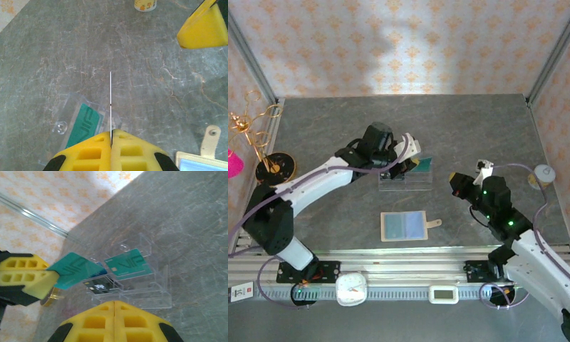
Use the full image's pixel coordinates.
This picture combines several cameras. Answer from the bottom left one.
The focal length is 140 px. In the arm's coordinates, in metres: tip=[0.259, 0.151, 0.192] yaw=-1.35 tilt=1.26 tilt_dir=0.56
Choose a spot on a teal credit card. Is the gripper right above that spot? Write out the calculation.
Teal credit card: pixel (73, 269)
Spot straight below the gripper: (207, 335)
Offset right in the image ≈ -0.076 m
Offset up in the image ≈ 0.064 m
Image right, in the arm's axes = (cos(yaw), sin(yaw)) = (cos(-1.35), sin(-1.35)) = (0.219, -0.976)
Image up, in the arm's axes = (-sin(yaw), cos(yaw)) = (0.976, 0.219)
Move = offset right · image right + offset up · image up = -0.076 · (0.219, -0.976) + 0.064 · (0.976, 0.219) = (0.046, 0.088) m
Target = tip + move = (0.259, 0.151) + (0.046, 0.088) = (0.305, 0.239) m
Distance to move = √(0.046² + 0.088²) = 0.099 m
Lined up (within 0.02 m)? 0.099 ≥ 0.02, so no
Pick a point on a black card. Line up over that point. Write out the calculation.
Black card: pixel (99, 286)
Spot straight below the gripper: (207, 335)
Offset right in the image ≈ -0.177 m
Offset up in the image ≈ 0.112 m
Image right, in the arm's axes = (cos(yaw), sin(yaw)) = (cos(-1.35), sin(-1.35)) = (0.219, -0.976)
Image up, in the arm's axes = (-sin(yaw), cos(yaw)) = (0.976, 0.219)
Move = offset right · image right + offset up · image up = -0.177 · (0.219, -0.976) + 0.112 · (0.976, 0.219) = (0.071, 0.197) m
Target = tip + move = (0.259, 0.151) + (0.071, 0.197) = (0.330, 0.348) m
Distance to move = √(0.071² + 0.197²) = 0.209 m
Lined up before moving (within 0.02 m)? 0.209 ≥ 0.02, so no
